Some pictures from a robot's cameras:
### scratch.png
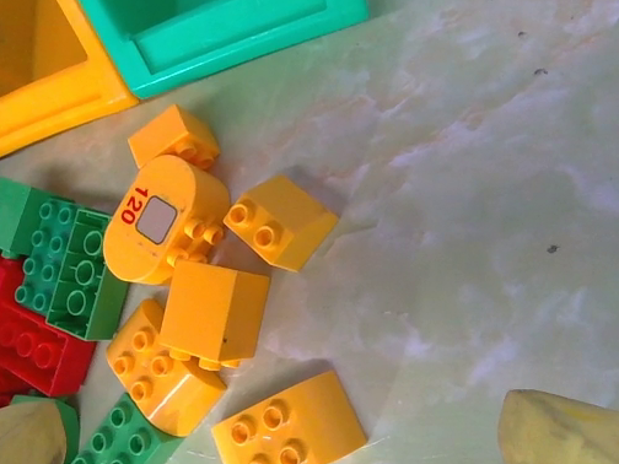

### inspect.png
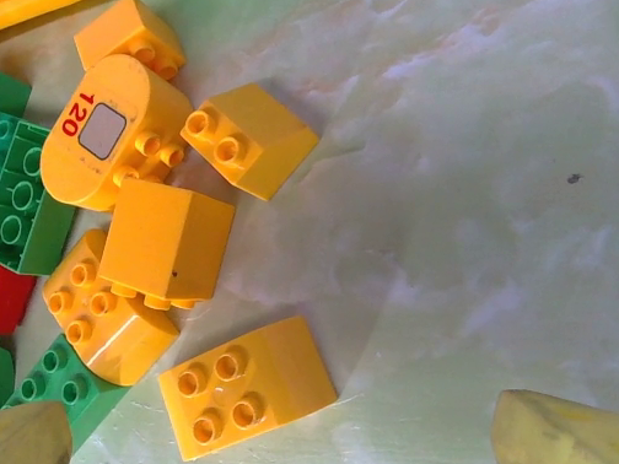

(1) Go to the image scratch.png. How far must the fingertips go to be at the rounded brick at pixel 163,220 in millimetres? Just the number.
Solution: 142
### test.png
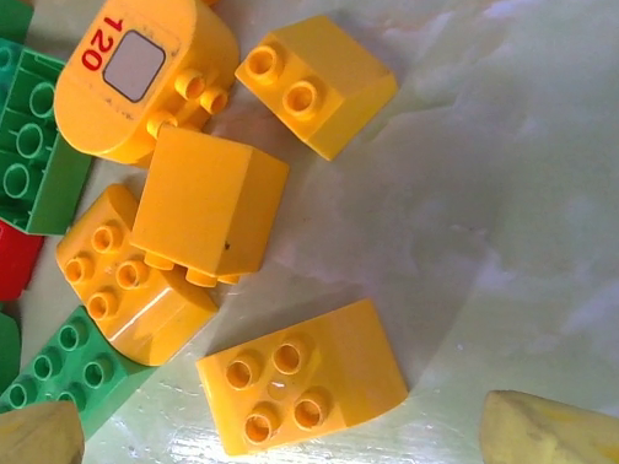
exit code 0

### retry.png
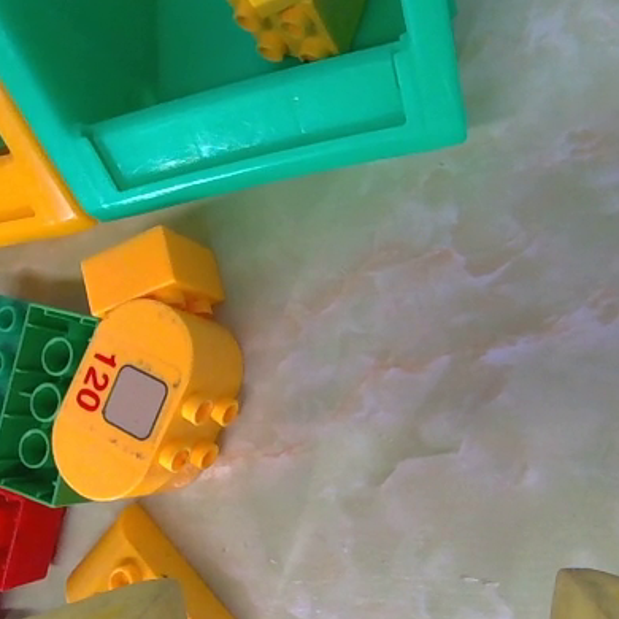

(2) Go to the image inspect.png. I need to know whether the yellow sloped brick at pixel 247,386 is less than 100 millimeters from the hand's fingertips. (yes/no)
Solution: Yes.
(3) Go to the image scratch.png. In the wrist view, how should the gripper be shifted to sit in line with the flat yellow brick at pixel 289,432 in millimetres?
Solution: 5 to the right, then 78 down
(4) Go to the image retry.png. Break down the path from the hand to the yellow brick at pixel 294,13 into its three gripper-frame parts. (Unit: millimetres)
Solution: 20 to the left, then 90 up, then 138 forward
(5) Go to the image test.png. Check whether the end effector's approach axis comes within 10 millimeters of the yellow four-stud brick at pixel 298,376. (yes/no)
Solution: No.
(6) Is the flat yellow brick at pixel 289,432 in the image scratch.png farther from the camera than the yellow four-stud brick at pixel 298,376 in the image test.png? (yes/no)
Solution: Yes.
